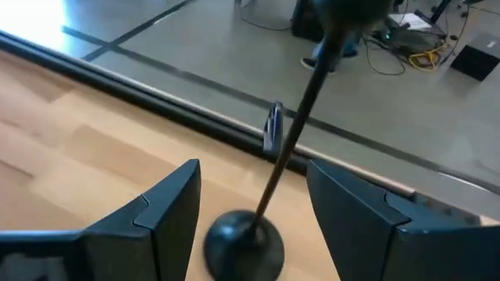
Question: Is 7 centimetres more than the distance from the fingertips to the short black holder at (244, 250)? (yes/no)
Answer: no

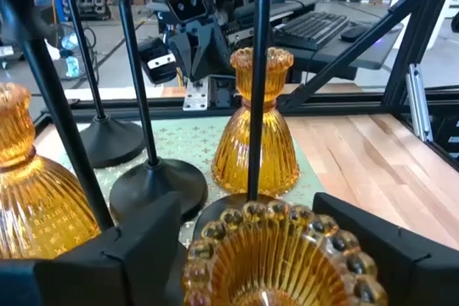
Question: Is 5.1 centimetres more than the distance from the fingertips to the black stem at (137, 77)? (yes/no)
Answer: no

